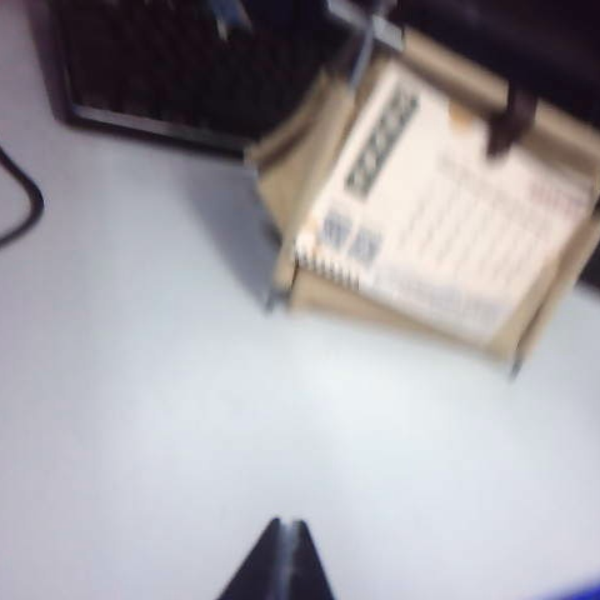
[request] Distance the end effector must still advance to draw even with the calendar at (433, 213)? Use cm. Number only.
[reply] 24.3
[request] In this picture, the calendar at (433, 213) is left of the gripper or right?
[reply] right
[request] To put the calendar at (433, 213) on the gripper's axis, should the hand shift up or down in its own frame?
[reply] down
